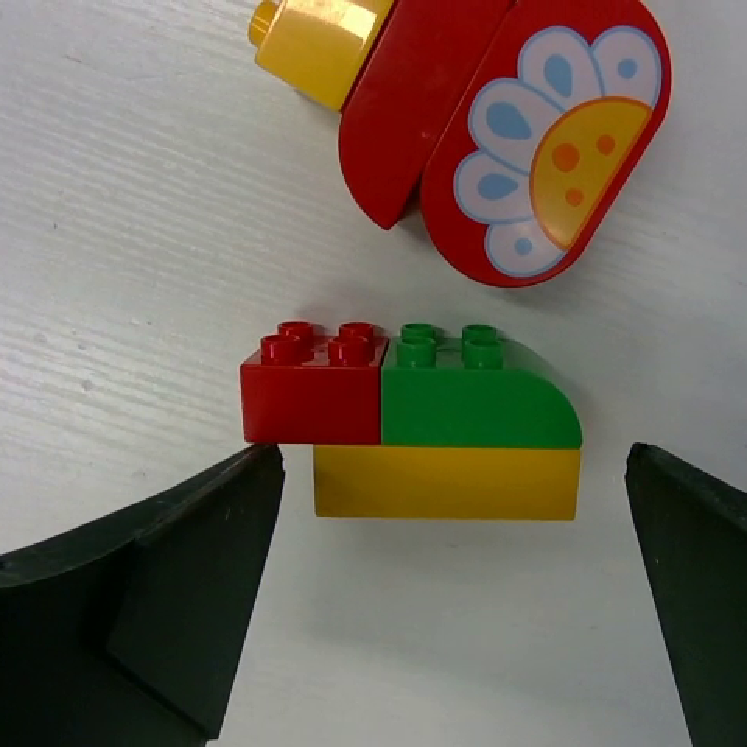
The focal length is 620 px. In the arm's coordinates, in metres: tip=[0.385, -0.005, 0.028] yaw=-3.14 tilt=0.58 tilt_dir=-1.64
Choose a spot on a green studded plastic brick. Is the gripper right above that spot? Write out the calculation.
Green studded plastic brick: pixel (478, 389)
Going straight down, the gripper lands at: (451, 456)
Error right in the picture ≈ 0.006 m
Error up in the picture ≈ 0.018 m
Picture right, in the arm's axes = (cos(yaw), sin(yaw)) = (cos(-3.14), sin(-3.14)) = (-1.000, -0.002)
Picture up, in the arm's axes = (-sin(yaw), cos(yaw)) = (0.002, -1.000)
Move = error right * picture right + error up * picture up = 0.006 * (-1.000, -0.002) + 0.018 * (0.002, -1.000) = (-0.006, -0.018) m
Goal = tip + move = (0.385, -0.005) + (-0.006, -0.018) = (0.379, -0.023) m
Length of the move = sqrt((-0.006)^2 + (-0.018)^2) = 0.019 m
Lined up (within 0.02 m)? 0.019 < 0.02, so yes
